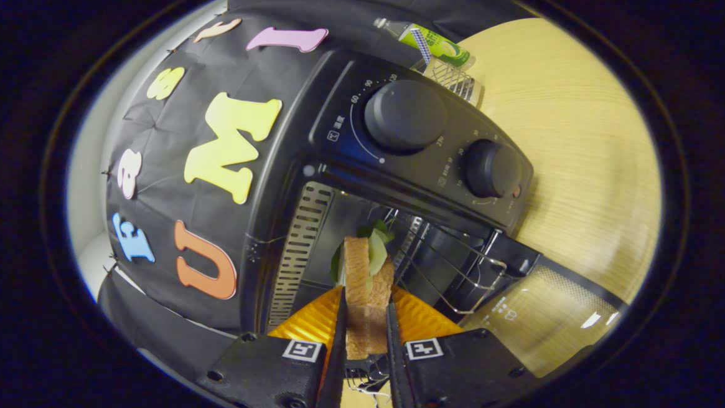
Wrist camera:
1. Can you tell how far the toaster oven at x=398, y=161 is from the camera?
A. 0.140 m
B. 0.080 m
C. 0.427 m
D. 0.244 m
B.
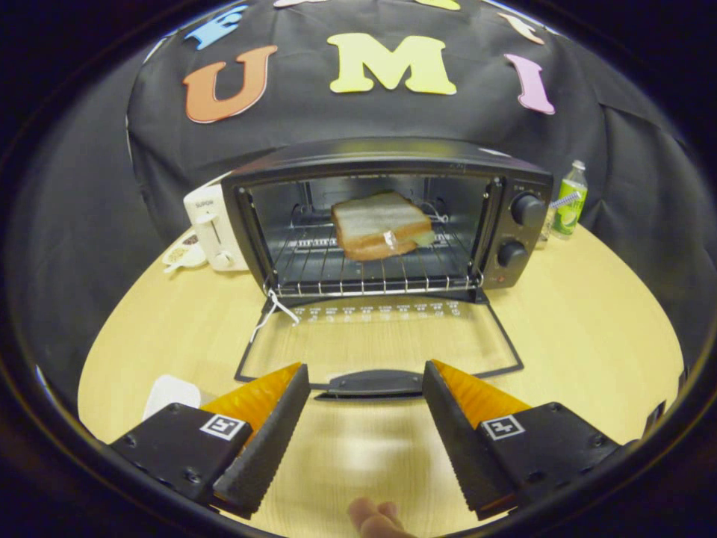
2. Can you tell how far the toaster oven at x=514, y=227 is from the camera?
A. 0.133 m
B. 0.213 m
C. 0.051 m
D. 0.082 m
B.
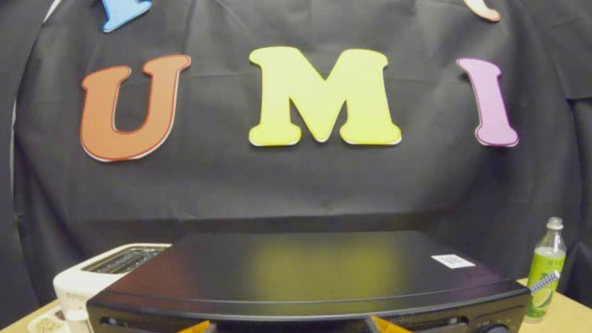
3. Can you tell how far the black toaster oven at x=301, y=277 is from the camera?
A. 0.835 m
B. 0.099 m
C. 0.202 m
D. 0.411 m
C.
